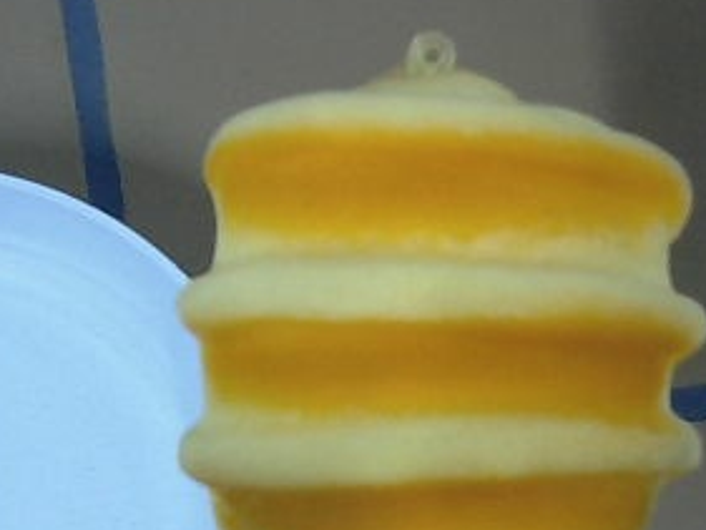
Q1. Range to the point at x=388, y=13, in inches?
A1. 12.8 inches.

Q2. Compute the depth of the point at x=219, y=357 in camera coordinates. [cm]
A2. 13.2 centimeters.

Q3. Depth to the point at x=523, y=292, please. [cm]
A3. 12.6 centimeters.

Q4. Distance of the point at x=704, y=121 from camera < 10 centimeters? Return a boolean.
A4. False

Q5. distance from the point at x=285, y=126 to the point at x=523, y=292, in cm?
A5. 3.3 centimeters.

